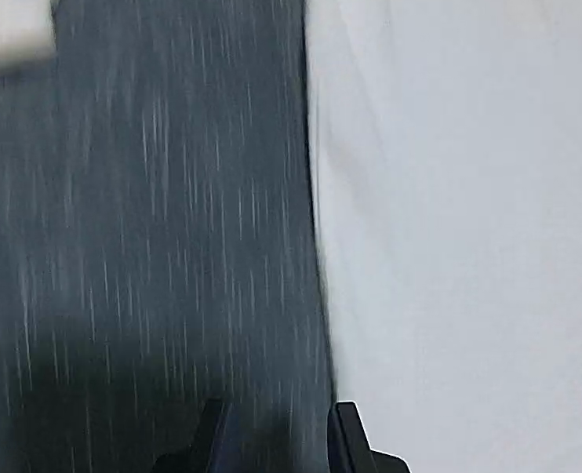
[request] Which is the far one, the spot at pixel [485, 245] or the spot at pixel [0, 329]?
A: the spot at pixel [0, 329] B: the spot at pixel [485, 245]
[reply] B
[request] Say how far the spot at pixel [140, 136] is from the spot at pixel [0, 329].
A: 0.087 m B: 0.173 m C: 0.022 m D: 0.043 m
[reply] A
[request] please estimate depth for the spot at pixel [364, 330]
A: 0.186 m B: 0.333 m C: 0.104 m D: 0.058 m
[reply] A
